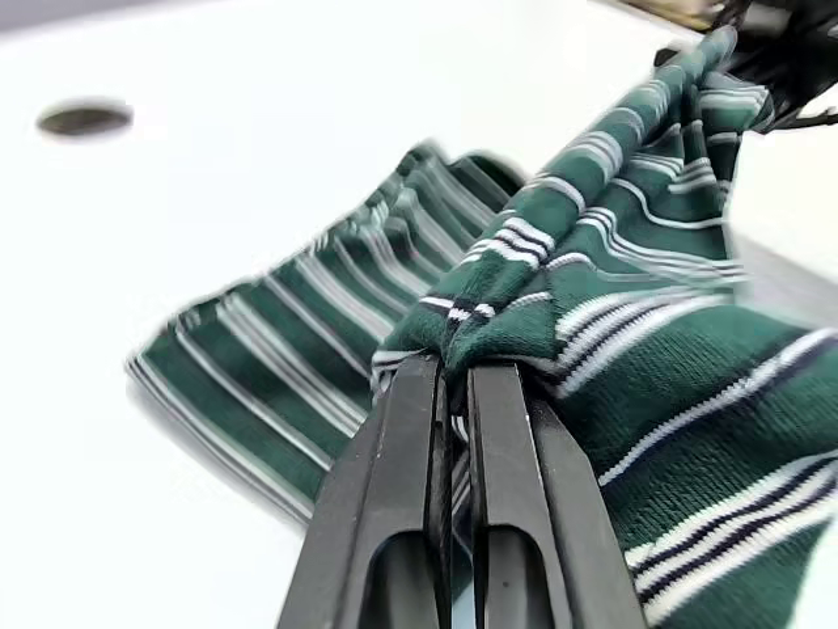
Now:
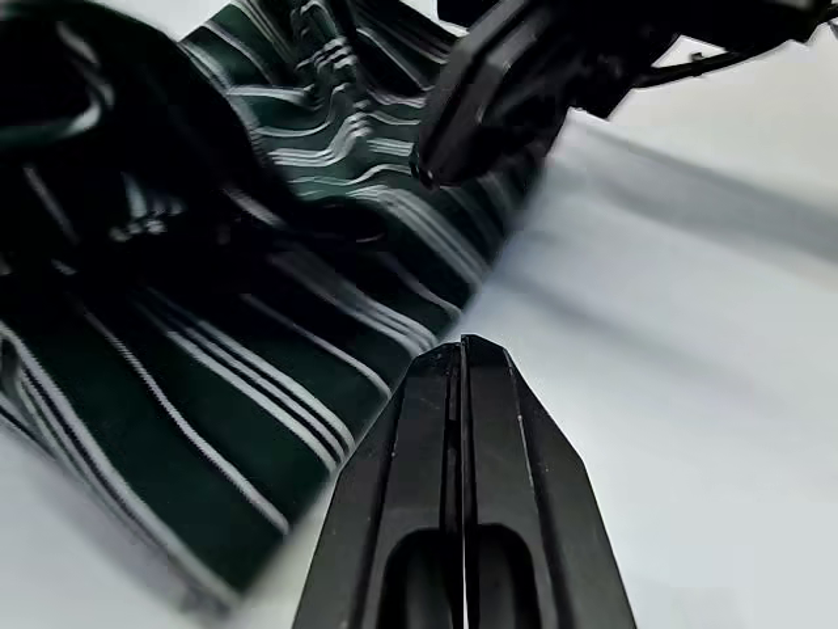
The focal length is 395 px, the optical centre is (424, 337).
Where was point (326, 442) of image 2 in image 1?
hidden
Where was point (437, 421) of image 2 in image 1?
on the gripper
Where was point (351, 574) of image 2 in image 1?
on the gripper
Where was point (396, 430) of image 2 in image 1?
on the gripper
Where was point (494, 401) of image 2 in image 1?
on the gripper
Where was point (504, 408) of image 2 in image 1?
on the gripper
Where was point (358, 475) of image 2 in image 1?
on the gripper
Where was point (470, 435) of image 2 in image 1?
on the gripper
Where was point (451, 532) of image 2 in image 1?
on the gripper
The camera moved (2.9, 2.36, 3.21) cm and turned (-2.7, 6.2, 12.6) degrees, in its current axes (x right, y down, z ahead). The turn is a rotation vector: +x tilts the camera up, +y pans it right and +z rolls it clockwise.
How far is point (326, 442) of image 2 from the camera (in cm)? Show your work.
Same point in image 1: hidden, so can't triangulate
Depth ≈ 12.8 cm
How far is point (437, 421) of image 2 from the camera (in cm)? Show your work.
Same point in image 1: it moves with the camera, so can't triangulate
Depth ≈ 6.6 cm
